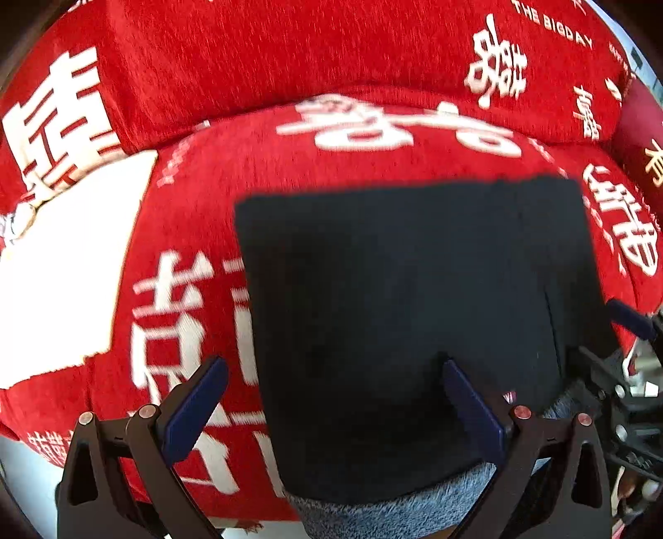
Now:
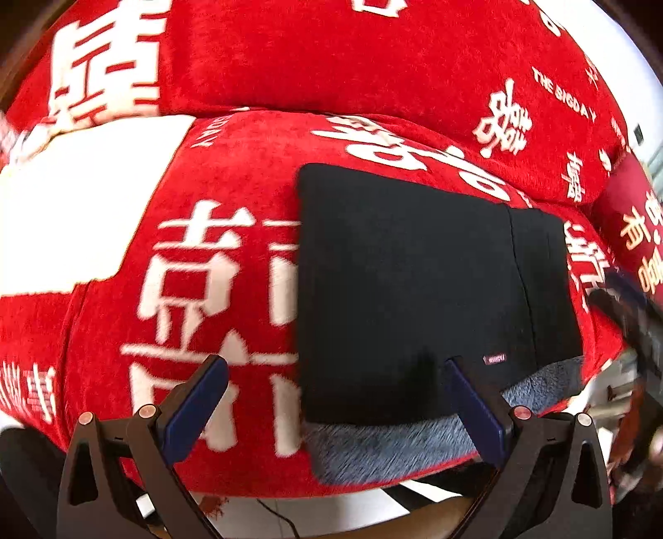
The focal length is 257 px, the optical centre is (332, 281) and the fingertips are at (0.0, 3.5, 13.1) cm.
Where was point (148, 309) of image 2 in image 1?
[140, 379]
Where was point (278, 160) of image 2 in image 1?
[235, 183]
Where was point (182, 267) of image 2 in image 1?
[158, 333]
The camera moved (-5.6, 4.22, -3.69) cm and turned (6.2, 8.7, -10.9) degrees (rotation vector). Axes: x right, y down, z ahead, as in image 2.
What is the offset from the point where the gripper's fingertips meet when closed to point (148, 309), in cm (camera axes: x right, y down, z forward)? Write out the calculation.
Same point in image 1: (140, 379)
Lens distortion: too large to triangulate
Depth ≈ 16.3 cm
Right of the camera ≈ -14.4 cm
Down from the camera ≈ 2.2 cm
Offset = (right, down, depth) − fingertips = (-14.4, 2.2, 16.3) − (0.0, 3.5, 13.1) = (-14.4, -1.3, 3.2) cm
Would closing now pinch that exact spot? no
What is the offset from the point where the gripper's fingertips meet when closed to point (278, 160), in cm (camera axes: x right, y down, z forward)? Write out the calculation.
Same point in image 1: (235, 183)
Lens distortion: large, but it has little effect on this depth
Corrected for the turn = (235, 183) rotated by (-6.2, -8.7, 10.9) degrees = (211, 188)
Shift in x = 211 − 278 = -67 px
Pixels from centre = 211 − 332 = -121 px
Depth = (focal length × move right − pixels from centre × move ahead) ÷ shift = (257 × (-5.6) − (-121) × (-3.69)) ÷ (-67) = (-1439.2 − 446.49) ÷ (-67) = -1885.69 ÷ (-67) = 28.1 cm
Right of the camera ≈ -6.6 cm
Down from the camera ≈ -14.6 cm
Offset = (right, down, depth) − fingertips = (-6.6, -14.6, 28.1) − (0.0, 3.5, 13.1) = (-6.6, -18.1, 15.0) cm
Would closing now pinch that exact spot? no
